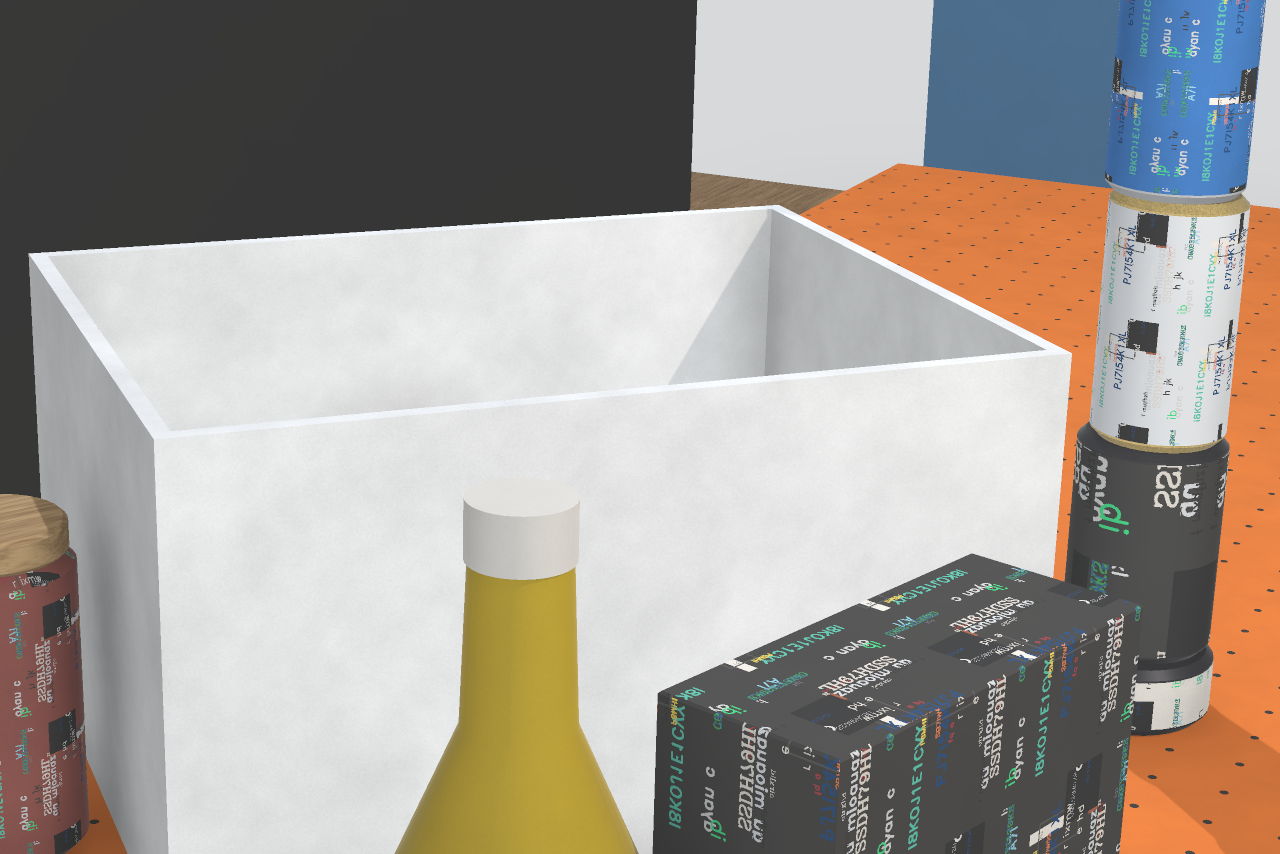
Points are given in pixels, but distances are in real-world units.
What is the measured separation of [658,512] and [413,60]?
113.5 centimetres

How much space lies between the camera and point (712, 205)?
551.4 cm

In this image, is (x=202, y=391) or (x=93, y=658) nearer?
(x=93, y=658)

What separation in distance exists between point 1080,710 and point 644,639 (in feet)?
1.06

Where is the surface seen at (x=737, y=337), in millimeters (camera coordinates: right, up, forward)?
(53, 49, 1338)

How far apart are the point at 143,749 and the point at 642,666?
0.685ft

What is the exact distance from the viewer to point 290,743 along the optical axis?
98.2cm

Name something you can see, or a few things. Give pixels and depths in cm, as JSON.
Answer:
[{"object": "can", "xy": [1168, 323], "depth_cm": 115.7}]

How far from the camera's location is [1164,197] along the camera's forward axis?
1141 millimetres

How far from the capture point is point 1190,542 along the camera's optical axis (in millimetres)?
1194

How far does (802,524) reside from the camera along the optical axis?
1043mm

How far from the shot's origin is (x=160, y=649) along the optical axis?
95.1cm

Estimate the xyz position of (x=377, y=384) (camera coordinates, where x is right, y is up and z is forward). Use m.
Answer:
(-0.135, 0.022, 1.267)

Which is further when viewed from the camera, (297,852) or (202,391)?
(202,391)

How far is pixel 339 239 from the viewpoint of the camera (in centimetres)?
123.6

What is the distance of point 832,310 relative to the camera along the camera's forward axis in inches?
49.84

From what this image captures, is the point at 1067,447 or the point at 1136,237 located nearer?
the point at 1136,237

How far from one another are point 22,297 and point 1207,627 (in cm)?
84.2
